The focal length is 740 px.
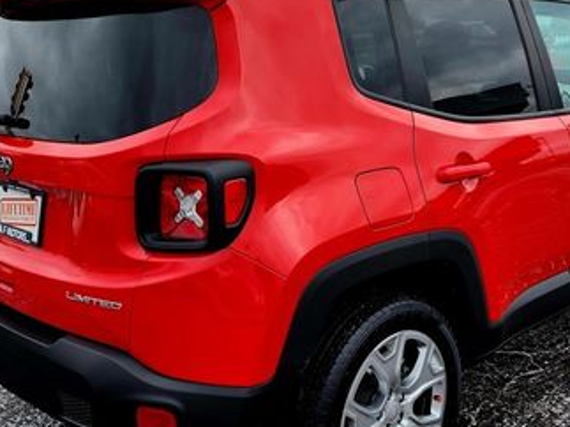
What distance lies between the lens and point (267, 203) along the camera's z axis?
186 cm

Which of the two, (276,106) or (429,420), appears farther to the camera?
(429,420)

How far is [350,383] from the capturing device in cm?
205

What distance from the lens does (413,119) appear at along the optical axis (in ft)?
7.23

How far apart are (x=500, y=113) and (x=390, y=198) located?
27.2 inches

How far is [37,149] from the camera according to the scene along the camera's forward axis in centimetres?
214

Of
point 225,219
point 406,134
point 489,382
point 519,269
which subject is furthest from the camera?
point 489,382

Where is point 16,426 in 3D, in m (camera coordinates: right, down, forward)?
(-1.05, 0.84, 3.04)

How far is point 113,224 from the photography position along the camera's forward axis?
75.9 inches

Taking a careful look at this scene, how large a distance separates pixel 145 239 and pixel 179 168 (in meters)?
0.20

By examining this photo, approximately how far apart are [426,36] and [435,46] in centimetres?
5

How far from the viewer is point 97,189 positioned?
6.39 ft

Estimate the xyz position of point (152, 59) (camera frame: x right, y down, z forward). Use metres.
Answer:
(-0.34, -0.40, 1.97)

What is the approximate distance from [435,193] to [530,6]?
1101mm

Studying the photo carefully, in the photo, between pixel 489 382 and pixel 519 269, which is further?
pixel 489 382

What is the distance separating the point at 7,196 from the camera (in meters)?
2.32

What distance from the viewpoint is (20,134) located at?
2278mm

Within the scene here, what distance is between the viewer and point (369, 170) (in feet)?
6.74

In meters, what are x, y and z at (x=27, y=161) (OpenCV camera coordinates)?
(-0.72, -0.15, 2.17)

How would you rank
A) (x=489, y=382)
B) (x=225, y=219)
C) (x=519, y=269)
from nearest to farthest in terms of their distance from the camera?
(x=225, y=219)
(x=519, y=269)
(x=489, y=382)

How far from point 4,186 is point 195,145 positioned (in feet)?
2.64

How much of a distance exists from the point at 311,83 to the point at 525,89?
1.05 metres
